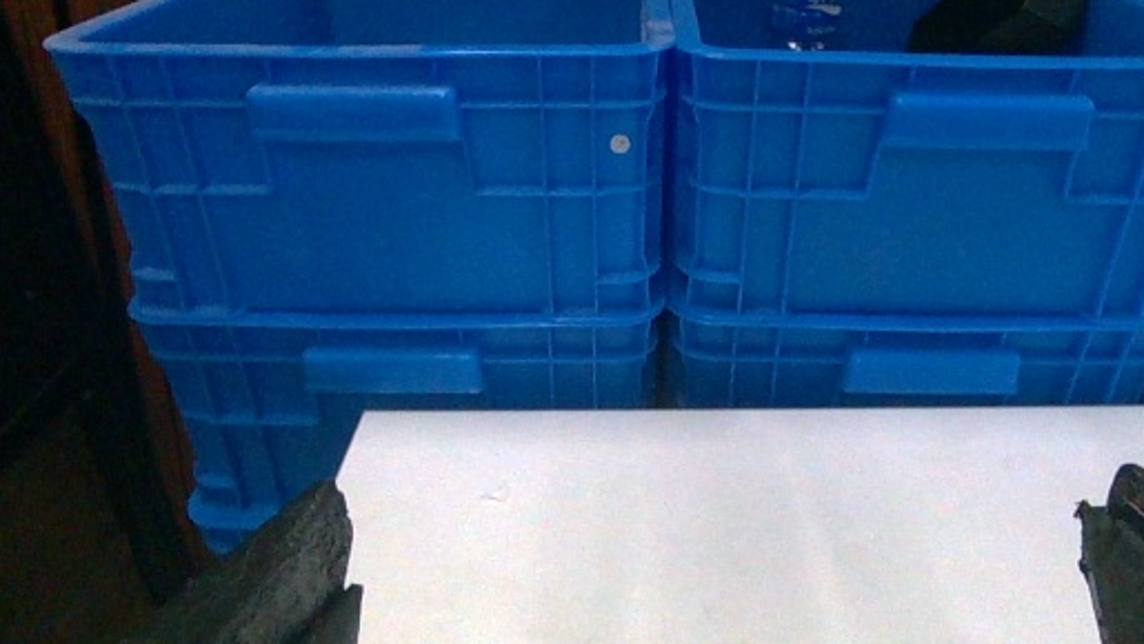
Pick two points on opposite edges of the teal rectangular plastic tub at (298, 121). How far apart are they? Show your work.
Actual size ≈ 29.4 cm
Endpoints: (84, 119), (659, 127)
Size in pixels = √((659 - 84)² + (127 - 119)²) = 575 px
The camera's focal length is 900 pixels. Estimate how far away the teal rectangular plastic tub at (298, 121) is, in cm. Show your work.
Depth = focal length · actual size / size in pixels = 900 · 29.4 / 575 = 46.0 cm
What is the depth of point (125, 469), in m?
1.058
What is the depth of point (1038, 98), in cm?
44.9
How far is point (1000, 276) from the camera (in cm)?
51.0
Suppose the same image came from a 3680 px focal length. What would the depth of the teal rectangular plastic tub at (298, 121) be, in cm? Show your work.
Depth = focal length · actual size / size in pixels = 3680 · 29.4 / 575 = 188.2 cm
